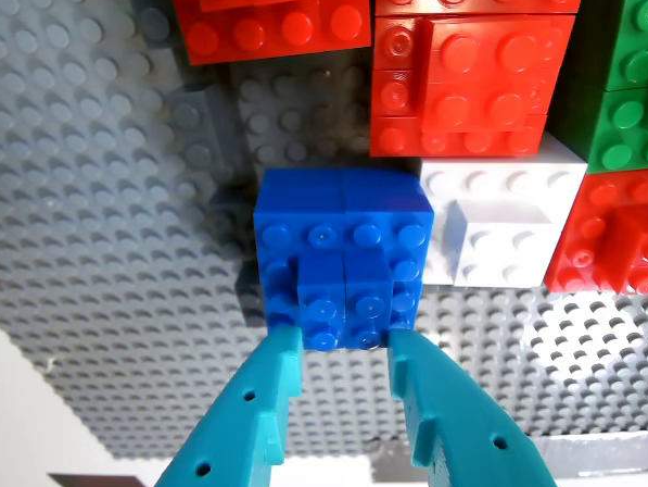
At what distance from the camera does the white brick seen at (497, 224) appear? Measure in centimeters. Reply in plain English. The distance from the camera to the white brick seen at (497, 224) is 6.9cm.
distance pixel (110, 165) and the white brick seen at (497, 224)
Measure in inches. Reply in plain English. The distance separating pixel (110, 165) and the white brick seen at (497, 224) is roughly 3.5in.
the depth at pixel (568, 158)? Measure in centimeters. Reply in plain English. Pixel (568, 158) is at a depth of 7.1cm.
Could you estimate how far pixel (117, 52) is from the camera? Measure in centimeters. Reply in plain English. In camera coordinates, pixel (117, 52) has a depth of 8.0cm.
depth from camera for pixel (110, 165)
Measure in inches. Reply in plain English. In this image, the depth of pixel (110, 165) is roughly 3.7in.
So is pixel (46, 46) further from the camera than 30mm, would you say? yes
